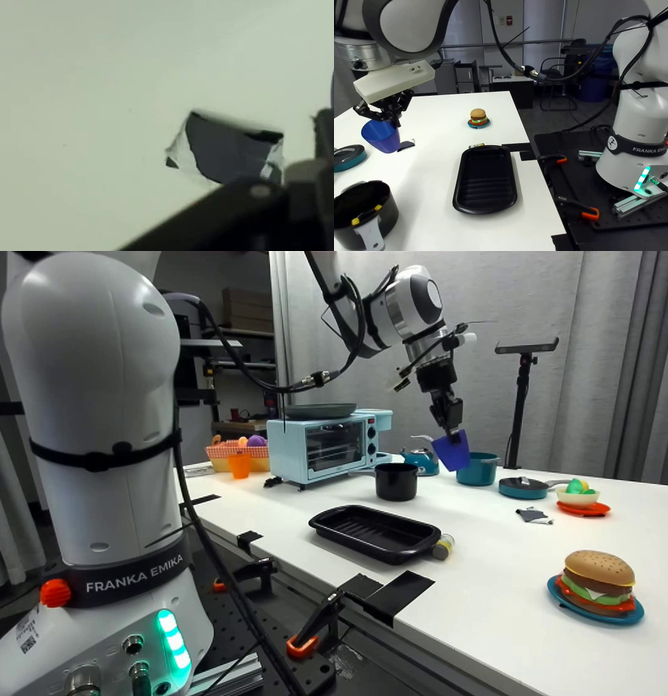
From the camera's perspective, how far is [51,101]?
1.371ft

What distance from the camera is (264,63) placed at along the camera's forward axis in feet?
1.200

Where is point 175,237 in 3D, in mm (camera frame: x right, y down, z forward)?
(2, 20, 109)

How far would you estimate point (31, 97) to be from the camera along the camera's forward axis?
0.419 meters

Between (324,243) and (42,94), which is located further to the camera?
(42,94)

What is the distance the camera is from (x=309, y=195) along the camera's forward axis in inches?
5.03

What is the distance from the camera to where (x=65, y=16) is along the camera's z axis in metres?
0.368

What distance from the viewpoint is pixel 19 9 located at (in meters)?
0.371

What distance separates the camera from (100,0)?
1.168 feet

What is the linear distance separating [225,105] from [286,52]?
2.34 inches

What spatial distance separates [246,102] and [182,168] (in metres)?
0.080

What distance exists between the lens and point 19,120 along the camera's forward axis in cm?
43.6

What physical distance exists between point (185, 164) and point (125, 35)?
0.378ft

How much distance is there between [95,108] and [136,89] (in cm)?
3.5

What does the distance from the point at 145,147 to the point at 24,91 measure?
0.091m

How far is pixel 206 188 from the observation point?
0.454 metres

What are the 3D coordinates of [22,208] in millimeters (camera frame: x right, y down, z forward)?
(-114, 65, 504)

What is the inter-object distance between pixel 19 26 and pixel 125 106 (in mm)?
85

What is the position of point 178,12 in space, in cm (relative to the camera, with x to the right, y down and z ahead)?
(0.7, -6.7, 35.2)
